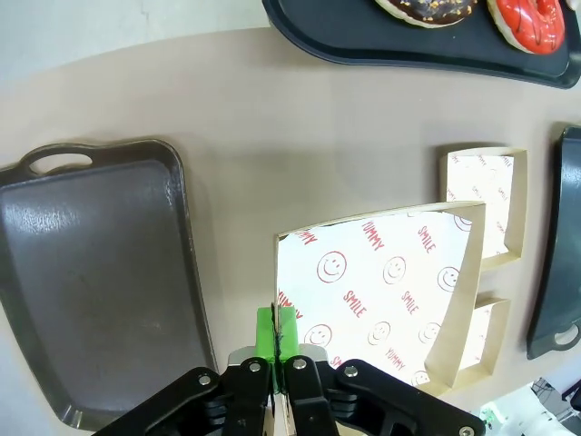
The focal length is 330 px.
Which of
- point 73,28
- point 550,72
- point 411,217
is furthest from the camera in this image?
point 550,72

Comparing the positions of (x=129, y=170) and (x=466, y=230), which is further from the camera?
(x=129, y=170)

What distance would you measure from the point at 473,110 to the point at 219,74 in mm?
296

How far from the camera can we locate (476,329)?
414 millimetres

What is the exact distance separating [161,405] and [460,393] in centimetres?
55.6

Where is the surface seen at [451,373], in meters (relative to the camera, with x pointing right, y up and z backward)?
(0.121, -0.108, -0.201)

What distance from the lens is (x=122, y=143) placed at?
0.283 metres

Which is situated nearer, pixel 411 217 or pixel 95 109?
pixel 411 217

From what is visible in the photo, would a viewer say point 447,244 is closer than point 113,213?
Yes

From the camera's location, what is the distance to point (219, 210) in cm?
33.6

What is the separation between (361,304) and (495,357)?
1.321ft

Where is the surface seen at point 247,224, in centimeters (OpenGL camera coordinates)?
(-3.9, 0.0, -34.3)

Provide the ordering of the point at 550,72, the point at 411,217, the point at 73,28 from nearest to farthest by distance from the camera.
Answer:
1. the point at 411,217
2. the point at 73,28
3. the point at 550,72

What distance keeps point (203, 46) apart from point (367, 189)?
0.752ft

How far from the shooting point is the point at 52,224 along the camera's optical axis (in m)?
0.313

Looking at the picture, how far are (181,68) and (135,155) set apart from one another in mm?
99

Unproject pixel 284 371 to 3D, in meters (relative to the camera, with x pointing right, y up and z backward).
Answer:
(0.000, -0.049, -0.102)

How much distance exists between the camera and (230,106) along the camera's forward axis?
31.2cm

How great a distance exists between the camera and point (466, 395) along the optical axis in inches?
18.07

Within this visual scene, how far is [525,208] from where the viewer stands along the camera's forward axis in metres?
0.365

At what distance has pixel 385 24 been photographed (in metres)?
0.298

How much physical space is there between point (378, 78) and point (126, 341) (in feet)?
1.381

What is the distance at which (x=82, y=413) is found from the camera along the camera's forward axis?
1.257 feet
